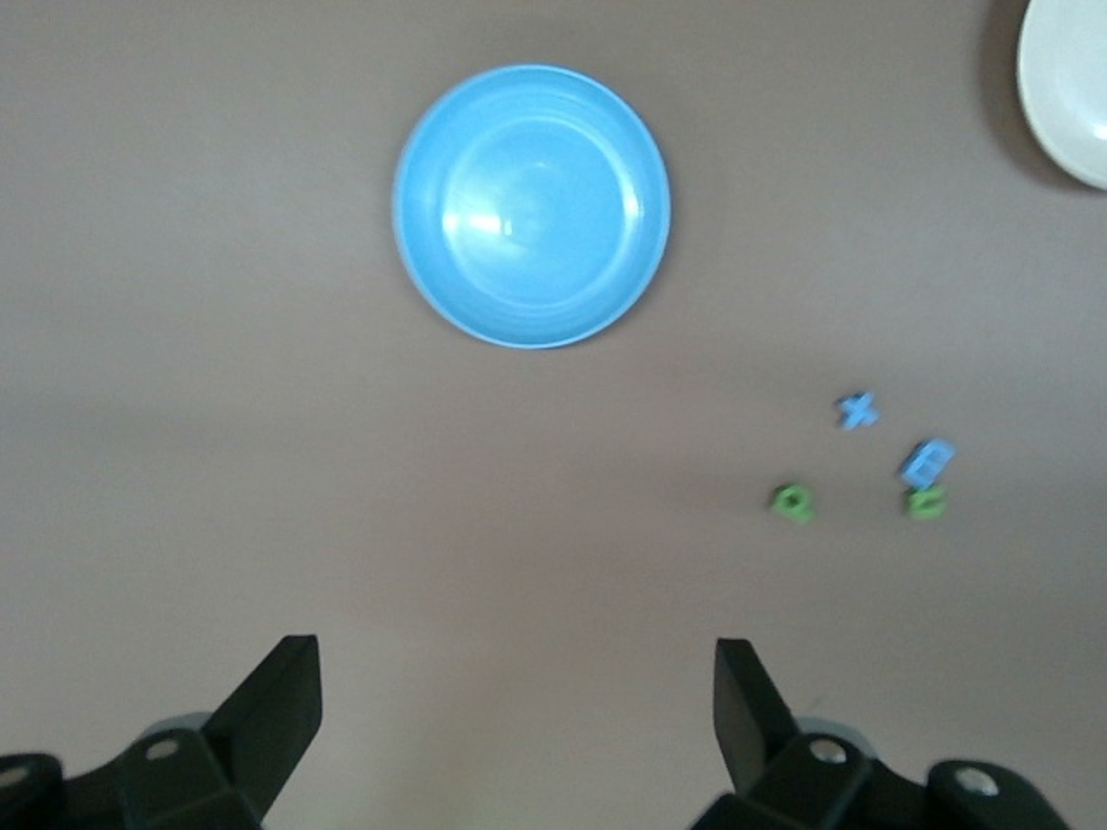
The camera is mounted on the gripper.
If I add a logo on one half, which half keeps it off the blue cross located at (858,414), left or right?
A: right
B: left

B

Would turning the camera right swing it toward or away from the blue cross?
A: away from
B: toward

B

